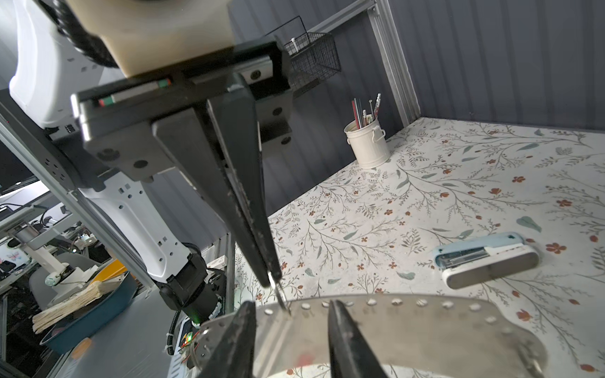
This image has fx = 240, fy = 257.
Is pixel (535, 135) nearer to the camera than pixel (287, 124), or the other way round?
pixel (287, 124)
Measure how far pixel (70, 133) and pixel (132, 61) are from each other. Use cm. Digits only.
30.0
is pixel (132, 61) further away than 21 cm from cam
No
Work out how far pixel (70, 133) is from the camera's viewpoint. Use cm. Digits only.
28.8
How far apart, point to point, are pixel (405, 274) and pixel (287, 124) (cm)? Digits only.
32.1
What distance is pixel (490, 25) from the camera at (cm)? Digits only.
49.1
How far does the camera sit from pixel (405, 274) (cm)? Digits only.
37.6
